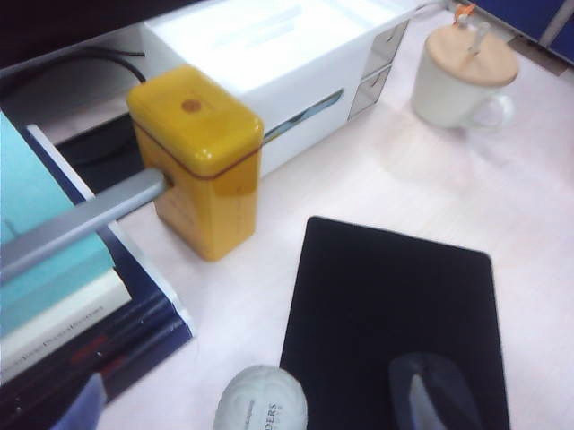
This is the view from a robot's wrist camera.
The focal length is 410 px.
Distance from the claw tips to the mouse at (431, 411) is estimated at 3.9cm.
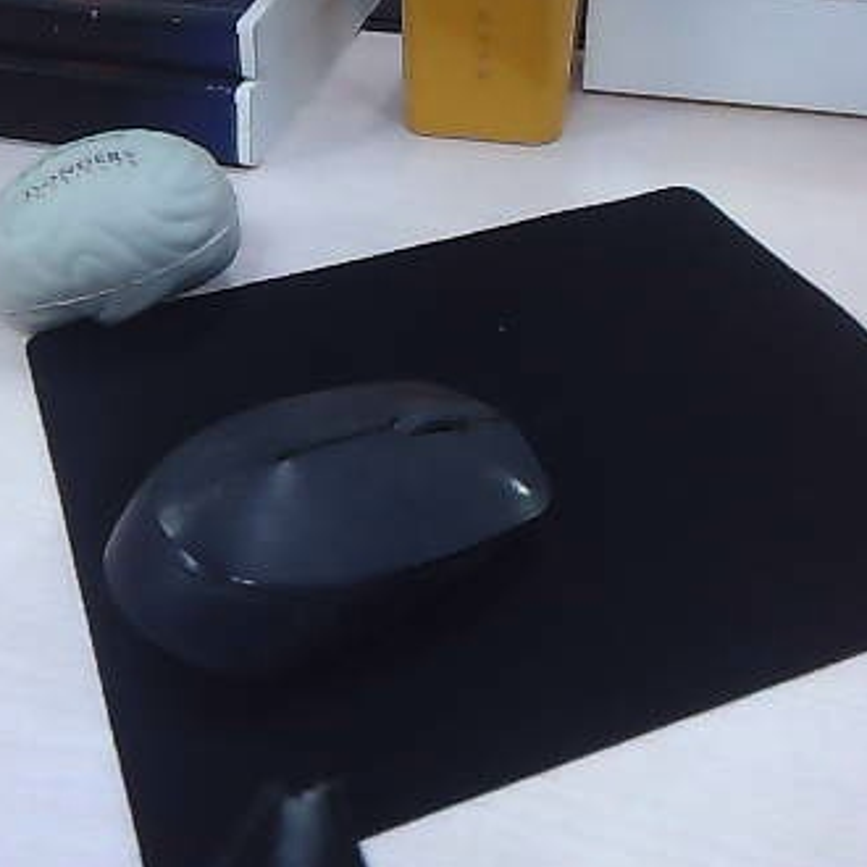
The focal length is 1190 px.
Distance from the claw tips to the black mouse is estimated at 14.8cm.
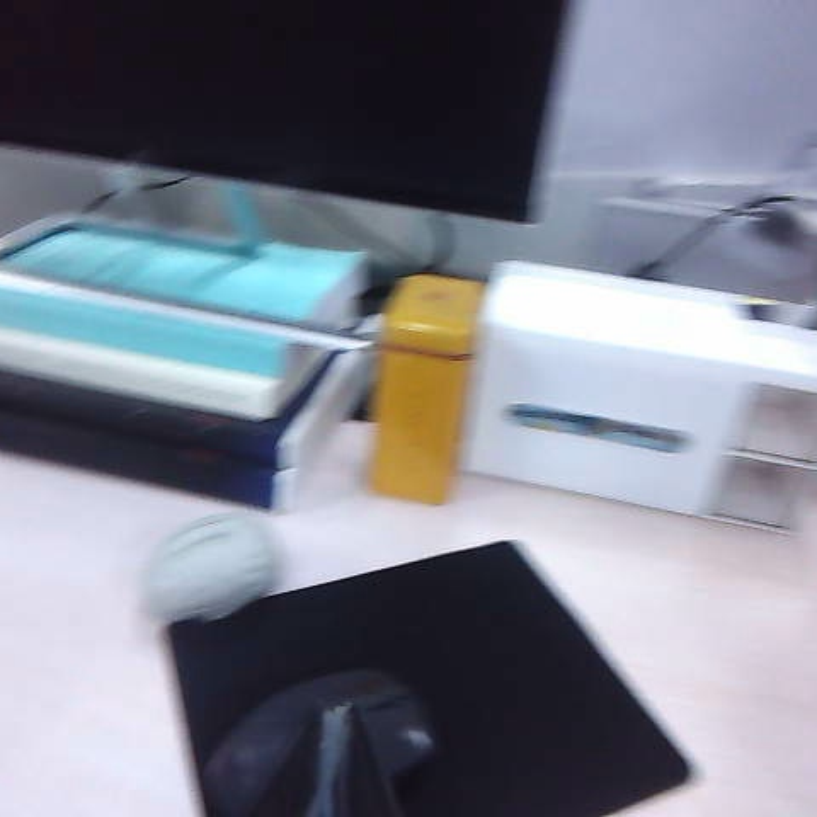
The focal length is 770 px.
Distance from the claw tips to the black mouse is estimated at 1.0cm.
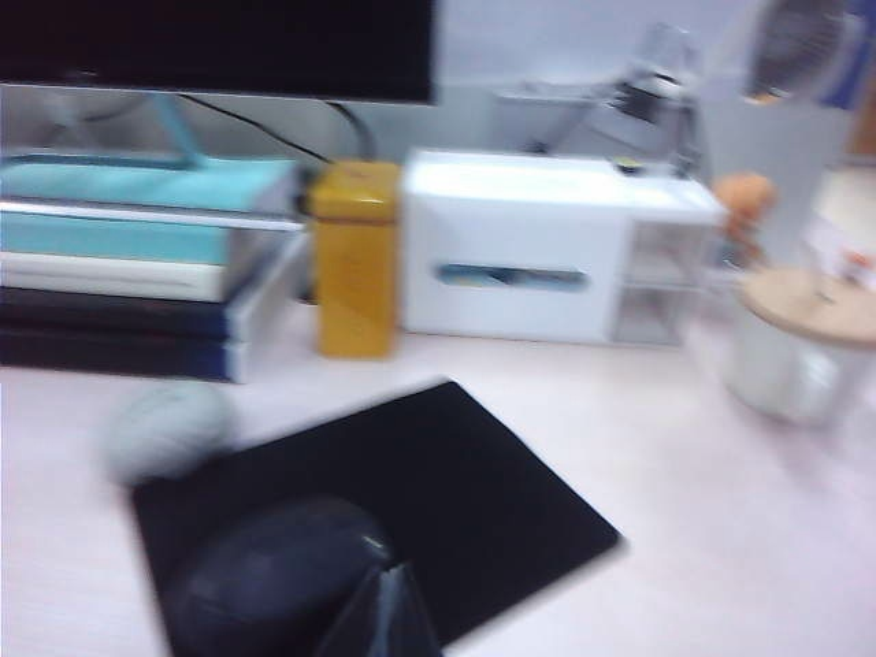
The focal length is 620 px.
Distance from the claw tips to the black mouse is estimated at 20.1cm.
